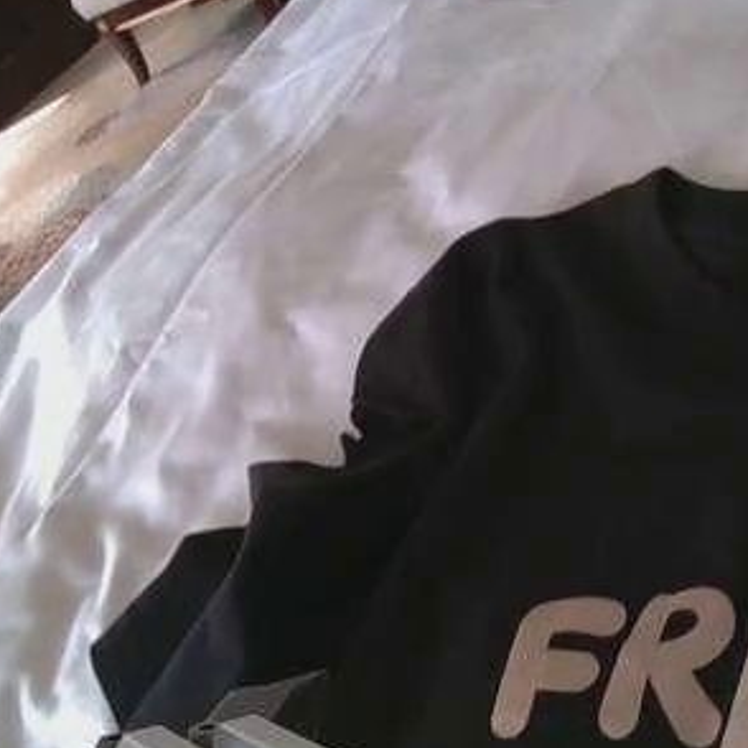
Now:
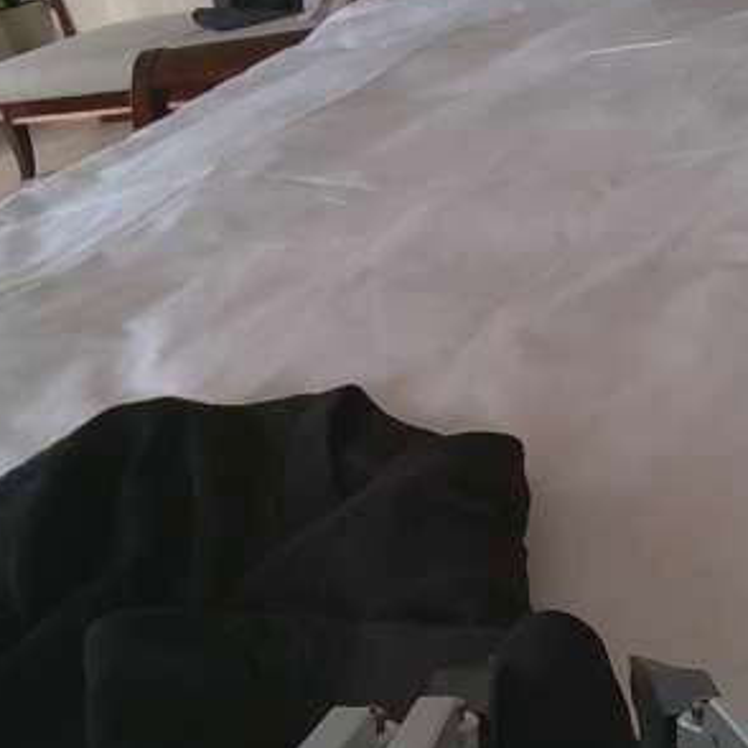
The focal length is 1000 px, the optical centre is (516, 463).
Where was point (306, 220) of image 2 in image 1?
[525, 31]
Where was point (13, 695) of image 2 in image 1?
[485, 483]
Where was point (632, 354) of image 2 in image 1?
out of view
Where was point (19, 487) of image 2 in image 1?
[410, 322]
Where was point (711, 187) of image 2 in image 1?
out of view
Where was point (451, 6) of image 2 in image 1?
out of view
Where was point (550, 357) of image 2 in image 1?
out of view
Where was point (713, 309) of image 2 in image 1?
out of view
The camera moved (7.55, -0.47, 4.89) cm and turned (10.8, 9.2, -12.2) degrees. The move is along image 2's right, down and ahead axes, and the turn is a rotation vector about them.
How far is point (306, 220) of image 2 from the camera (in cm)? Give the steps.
In image 1: (525, 31)
Lens distortion: small
Without the rotation = (525, 31) rotated by (-10.8, -9.2, 12.2) degrees = (436, 232)
Disparity in x = 436 − 306 = 130 px
Pixels from centre = 436 − 516 = -80 px
Depth = (focal length × move right − pixels from centre × move ahead) ÷ disparity = (1000 × 7.55 − (-80) × 4.89) ÷ 130 = (7550 − (-391.2)) ÷ 130 = 7941.2 ÷ 130 = 61.1 cm
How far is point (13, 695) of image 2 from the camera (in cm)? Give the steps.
In image 1: (485, 483)
Lens distortion: small
Without the rotation = (485, 483) rotated by (-10.8, -9.2, 12.2) degrees = (296, 651)
Disparity in x = 296 − 13 = 283 px
Pixels from centre = 296 − 516 = -220 px
Depth = (focal length × move right − pixels from centre × move ahead) ÷ disparity = (1000 × 7.55 − (-220) × 4.89) ÷ 283 = (7550 − (-1075.8)) ÷ 283 = 8625.8 ÷ 283 = 30.5 cm
